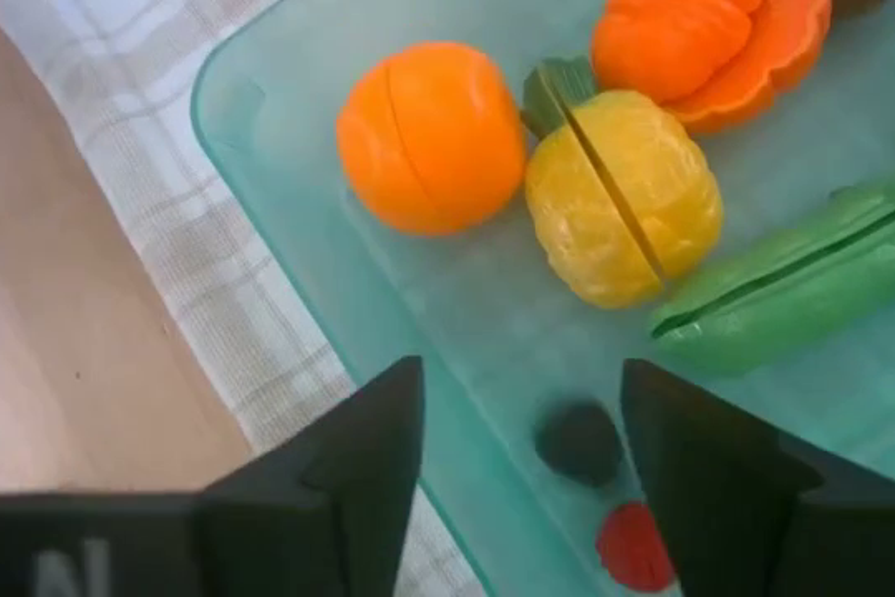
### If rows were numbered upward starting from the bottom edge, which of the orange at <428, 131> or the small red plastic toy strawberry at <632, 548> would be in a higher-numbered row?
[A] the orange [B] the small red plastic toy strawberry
A

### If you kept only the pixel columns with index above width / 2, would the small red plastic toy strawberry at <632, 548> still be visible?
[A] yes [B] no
A

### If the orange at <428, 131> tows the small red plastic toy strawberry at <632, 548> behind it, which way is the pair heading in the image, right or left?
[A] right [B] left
B

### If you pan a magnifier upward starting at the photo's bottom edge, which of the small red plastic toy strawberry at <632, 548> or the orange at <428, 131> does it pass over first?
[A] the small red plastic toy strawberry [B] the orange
A

